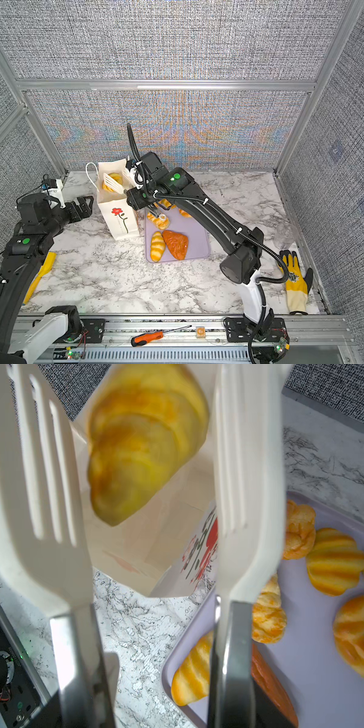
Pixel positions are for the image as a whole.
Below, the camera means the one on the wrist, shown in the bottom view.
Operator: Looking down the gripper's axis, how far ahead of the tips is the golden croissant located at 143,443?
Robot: It's 4.2 centimeters.
